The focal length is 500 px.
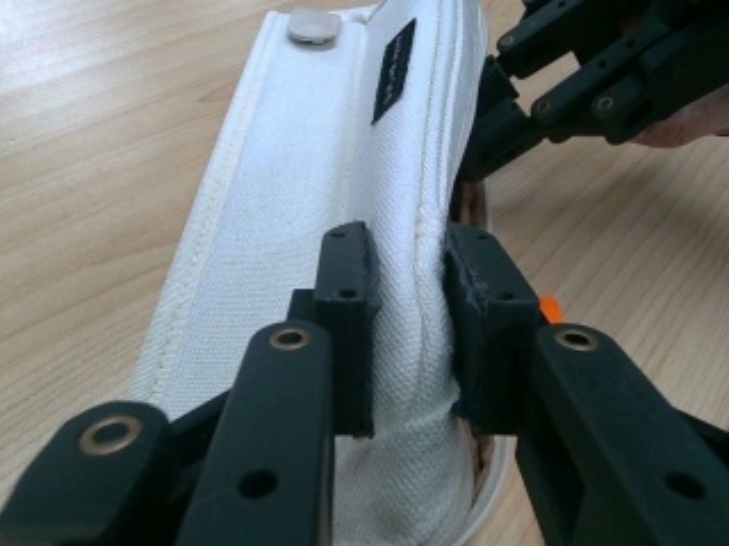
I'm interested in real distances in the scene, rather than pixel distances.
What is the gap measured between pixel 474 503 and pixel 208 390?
88mm

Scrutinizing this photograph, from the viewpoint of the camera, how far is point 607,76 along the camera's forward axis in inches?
6.45

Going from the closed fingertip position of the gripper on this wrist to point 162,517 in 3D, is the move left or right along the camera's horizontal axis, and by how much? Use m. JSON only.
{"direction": "left", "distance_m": 0.036}

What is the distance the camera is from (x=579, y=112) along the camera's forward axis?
17.3 cm

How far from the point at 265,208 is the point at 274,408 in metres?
0.138

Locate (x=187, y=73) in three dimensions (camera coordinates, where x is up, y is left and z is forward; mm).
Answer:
(97, 86, 243)

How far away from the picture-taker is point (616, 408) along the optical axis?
60 mm

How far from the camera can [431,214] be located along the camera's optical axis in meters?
0.113

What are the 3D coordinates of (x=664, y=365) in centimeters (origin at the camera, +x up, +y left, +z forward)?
(-3.8, -12.2, 19.9)

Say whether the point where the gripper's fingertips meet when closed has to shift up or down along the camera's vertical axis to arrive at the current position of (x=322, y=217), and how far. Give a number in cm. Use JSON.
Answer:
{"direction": "up", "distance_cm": 2.9}

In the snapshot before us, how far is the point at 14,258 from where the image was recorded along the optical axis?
17.4 centimetres

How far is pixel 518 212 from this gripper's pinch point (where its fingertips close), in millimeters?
138

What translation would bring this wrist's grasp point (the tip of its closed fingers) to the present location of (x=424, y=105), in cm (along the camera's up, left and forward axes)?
(5.4, -0.5, 2.2)

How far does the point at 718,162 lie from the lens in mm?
286

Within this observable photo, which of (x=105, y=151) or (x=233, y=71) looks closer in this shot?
(x=105, y=151)

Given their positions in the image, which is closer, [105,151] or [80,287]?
[80,287]

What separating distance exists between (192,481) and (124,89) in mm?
218

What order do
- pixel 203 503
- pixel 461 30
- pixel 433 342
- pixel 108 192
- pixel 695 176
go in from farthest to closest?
pixel 695 176 → pixel 108 192 → pixel 461 30 → pixel 433 342 → pixel 203 503

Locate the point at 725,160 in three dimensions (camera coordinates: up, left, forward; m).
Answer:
(0.067, -0.216, 0.289)

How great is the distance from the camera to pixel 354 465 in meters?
0.099

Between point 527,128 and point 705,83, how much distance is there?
0.057 m

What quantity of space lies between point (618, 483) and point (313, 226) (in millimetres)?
148

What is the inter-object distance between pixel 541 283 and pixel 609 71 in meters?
0.087

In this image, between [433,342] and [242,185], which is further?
[242,185]

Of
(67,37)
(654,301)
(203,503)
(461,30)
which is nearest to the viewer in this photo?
(203,503)

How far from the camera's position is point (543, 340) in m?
0.075

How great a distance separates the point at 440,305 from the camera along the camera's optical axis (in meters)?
0.099
